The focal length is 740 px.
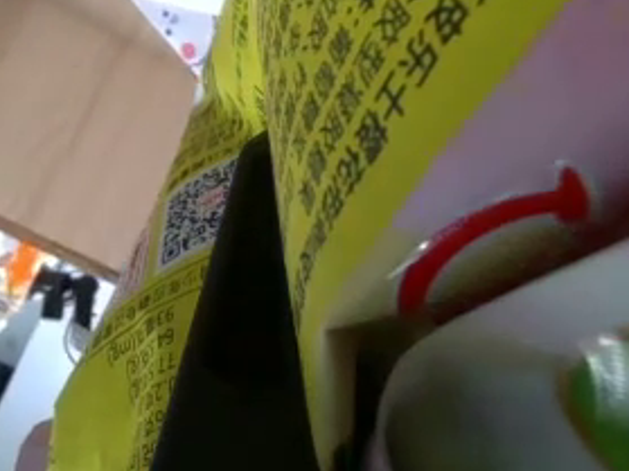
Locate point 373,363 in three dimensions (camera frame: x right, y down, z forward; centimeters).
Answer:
(0.5, 1.2, 7.2)

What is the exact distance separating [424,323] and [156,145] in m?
0.787

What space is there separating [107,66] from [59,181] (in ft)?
0.456

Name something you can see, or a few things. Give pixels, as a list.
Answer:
- snack bag (474, 86)

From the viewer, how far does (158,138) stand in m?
0.825

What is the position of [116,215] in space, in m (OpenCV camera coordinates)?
(-0.225, -0.023, 0.816)

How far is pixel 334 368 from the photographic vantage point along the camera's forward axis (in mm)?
72

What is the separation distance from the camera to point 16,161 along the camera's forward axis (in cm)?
77.0

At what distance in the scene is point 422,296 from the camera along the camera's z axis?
0.068m

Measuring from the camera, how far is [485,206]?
63 millimetres

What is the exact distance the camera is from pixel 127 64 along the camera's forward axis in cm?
80.7

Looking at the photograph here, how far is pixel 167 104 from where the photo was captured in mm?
829

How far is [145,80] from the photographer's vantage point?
0.816 metres
